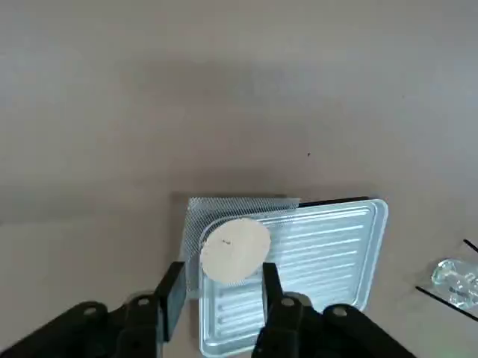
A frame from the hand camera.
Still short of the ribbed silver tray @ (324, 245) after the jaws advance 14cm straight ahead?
Yes
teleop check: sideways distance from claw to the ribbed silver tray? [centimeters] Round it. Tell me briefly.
Probably 12cm right.
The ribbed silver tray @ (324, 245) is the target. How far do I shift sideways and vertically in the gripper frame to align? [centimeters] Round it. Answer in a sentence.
It's 12cm right and 6cm down in the gripper's frame.
